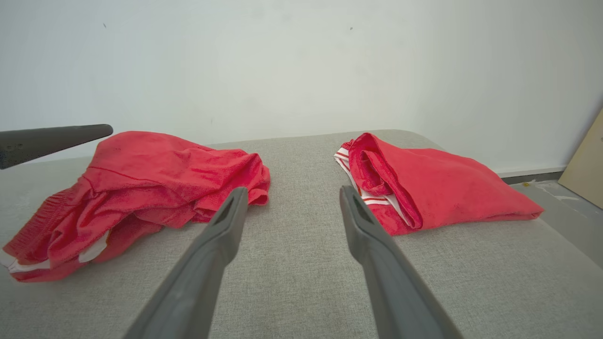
The depth of the garment near 165,174 is 229 mm.
The depth of the point at 281,141 is 470 mm.
The depth of the point at 297,156 is 399 mm.
